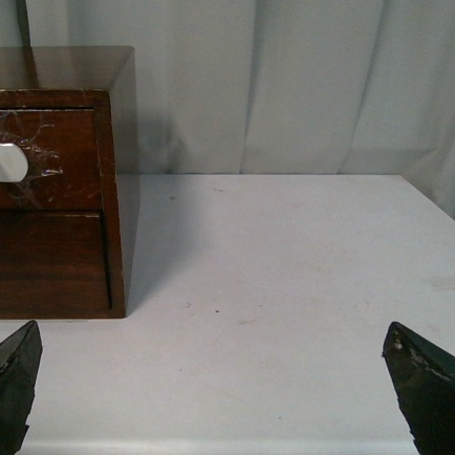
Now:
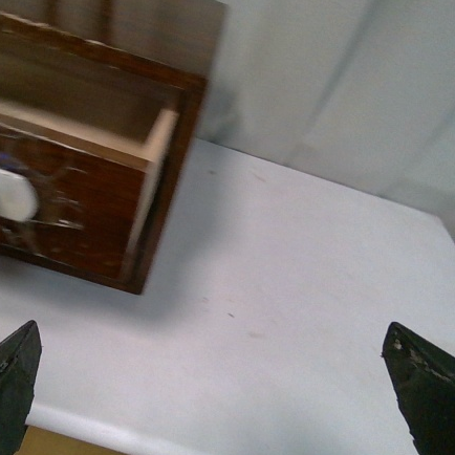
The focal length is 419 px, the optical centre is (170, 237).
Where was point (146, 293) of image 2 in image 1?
[128, 315]
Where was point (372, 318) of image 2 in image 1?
[357, 276]
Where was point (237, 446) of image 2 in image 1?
[249, 425]
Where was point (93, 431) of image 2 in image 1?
[101, 451]
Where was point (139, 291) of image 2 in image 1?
[122, 316]
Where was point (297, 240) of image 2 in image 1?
[267, 231]
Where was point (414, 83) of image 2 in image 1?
[323, 62]
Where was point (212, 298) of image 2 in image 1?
[195, 302]
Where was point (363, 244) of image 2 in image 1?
[332, 217]
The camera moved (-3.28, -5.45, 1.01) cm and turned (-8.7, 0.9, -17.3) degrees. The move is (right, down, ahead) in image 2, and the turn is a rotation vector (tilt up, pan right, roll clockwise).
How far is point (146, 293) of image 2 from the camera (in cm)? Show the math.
Match in image 1: (128, 315)
Lens distortion: small
With the camera's turn undone = (128, 315) rotated by (8.7, -0.9, 17.3) degrees = (110, 235)
Parallax in y = 235 - 293 = -58 px
Pixels from centre = 235 - 237 = -2 px
Depth = (focal length * move down - pixels from centre * move ahead) / parallax = (419 * (-5.45) - (-2) * 1.01) / (-58) = (-2283.55 - (-2.02)) / (-58) = -2281.53 / (-58) = 39.3 cm
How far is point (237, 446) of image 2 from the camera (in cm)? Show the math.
Match in image 1: (249, 425)
Lens distortion: small
With the camera's turn undone = (249, 425) rotated by (8.7, -0.9, 17.3) degrees = (191, 366)
Parallax in y = 366 - 446 = -80 px
Pixels from centre = 366 - 237 = 129 px
Depth = (focal length * move down - pixels from centre * move ahead) / parallax = (419 * (-5.45) - 129 * 1.01) / (-80) = (-2283.55 - 130.29) / (-80) = -2413.84 / (-80) = 30.2 cm
